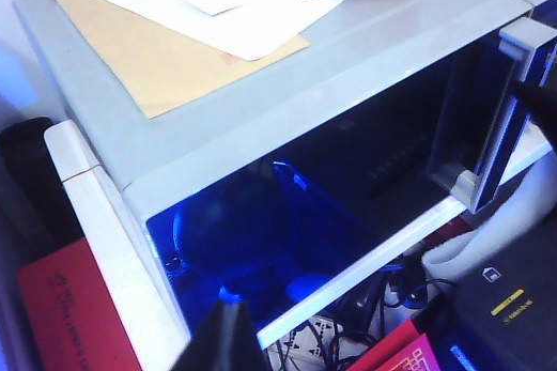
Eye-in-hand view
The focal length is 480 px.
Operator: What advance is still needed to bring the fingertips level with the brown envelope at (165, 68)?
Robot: Around 11 in to go.
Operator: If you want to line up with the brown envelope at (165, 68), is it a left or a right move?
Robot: Left.
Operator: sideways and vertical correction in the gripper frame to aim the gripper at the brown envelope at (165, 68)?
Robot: You'd move 3 in to the left and 3 in down.
